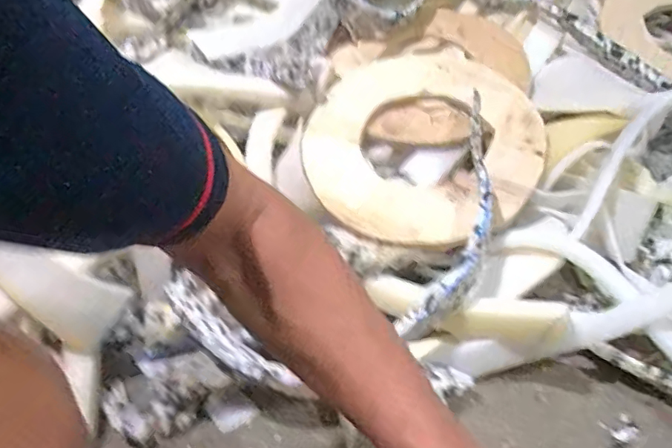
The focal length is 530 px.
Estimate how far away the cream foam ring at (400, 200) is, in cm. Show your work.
Opposite edges: (301, 151), (546, 151)
Actual size ≈ 31.3 cm
Size in the image = 546 - 301 = 245 px
Distance from the camera = focal length × actual size / size in the image = 530 × 31.3 / 245 = 67.7 cm
